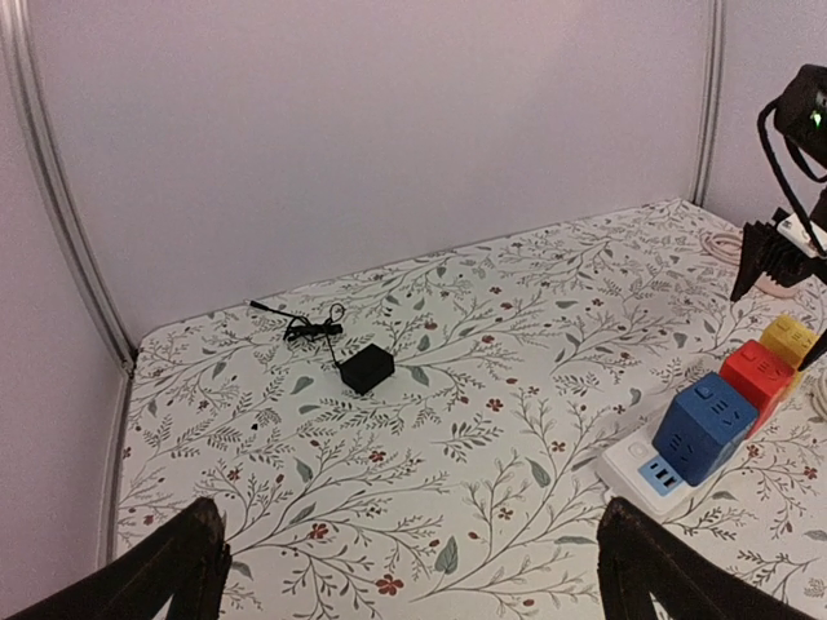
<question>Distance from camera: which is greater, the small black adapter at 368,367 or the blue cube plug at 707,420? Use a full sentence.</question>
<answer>Looking at the small black adapter at 368,367 and the blue cube plug at 707,420, the one further back is the small black adapter.</answer>
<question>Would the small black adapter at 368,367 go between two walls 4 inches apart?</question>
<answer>Yes</answer>
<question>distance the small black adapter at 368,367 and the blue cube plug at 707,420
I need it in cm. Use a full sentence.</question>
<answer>From the small black adapter at 368,367 to the blue cube plug at 707,420 it is 32.4 centimetres.</answer>
